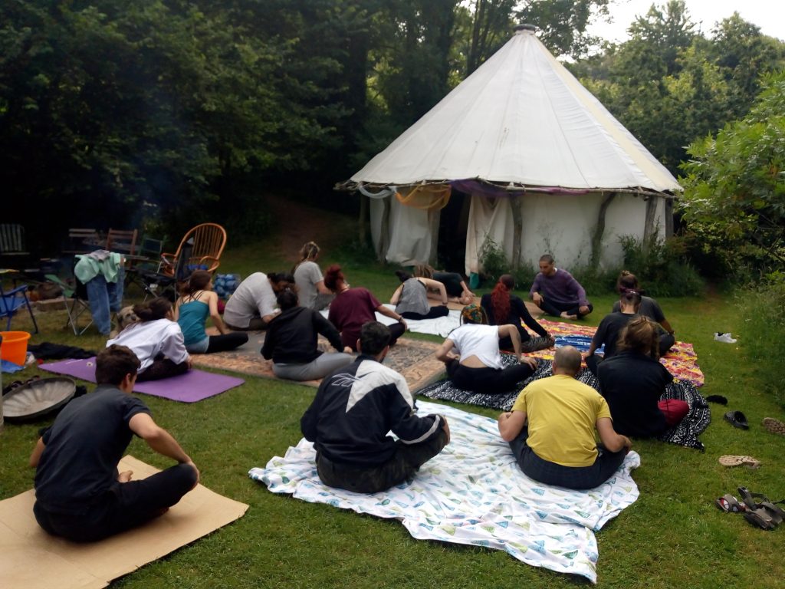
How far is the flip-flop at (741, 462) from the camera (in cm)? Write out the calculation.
Endpoints: (718, 460), (760, 462)
Real size ≈ 32.8 cm
Size in pixels = √((760 - 718)² + (462 - 460)²) = 42 px
Focal length ≈ 630 px
Depth = focal length × real size / size in pixels = 630 × 32.8 / 42 = 492.0 cm
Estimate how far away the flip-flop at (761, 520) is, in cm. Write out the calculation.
Endpoints: (746, 511), (776, 527)
Real size ≈ 21.8 cm
Size in pixels = √((776 - 746)² + (527 - 511)²) = 34 px
Depth = focal length × real size / size in pixels = 630 × 21.8 / 34 = 403.9 cm
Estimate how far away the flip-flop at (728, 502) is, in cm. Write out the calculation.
Endpoints: (717, 497), (743, 512)
Real size ≈ 20.1 cm
Size in pixels = √((743 - 717)² + (512 - 497)²) = 30 px
Depth = focal length × real size / size in pixels = 630 × 20.1 / 30 = 422.1 cm
